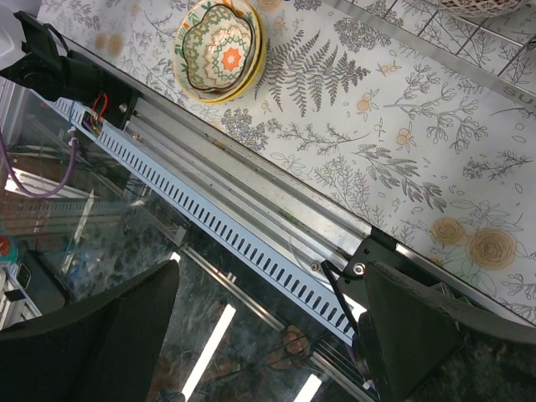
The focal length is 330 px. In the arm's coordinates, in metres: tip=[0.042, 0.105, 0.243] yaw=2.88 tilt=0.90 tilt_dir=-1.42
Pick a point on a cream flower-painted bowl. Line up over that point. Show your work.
Cream flower-painted bowl: pixel (213, 95)
Spot straight below the gripper: (370, 207)
Gap right in the image ≈ -0.174 m
Gap up in the image ≈ 0.131 m
Image right, in the arm's axes = (cos(yaw), sin(yaw)) = (cos(2.88), sin(2.88)) = (-0.966, 0.259)
Image up, in the arm's axes = (-sin(yaw), cos(yaw)) = (-0.259, -0.966)
Move = gap right * image right + gap up * image up = -0.174 * (-0.966, 0.259) + 0.131 * (-0.259, -0.966) = (0.134, -0.172) m
Target = tip + move = (0.042, 0.105) + (0.134, -0.172) = (0.176, -0.067) m
Length of the move = sqrt(0.134^2 + (-0.172)^2) = 0.218 m
Lined up already (within 0.02 m)? 0.218 >= 0.02, so no
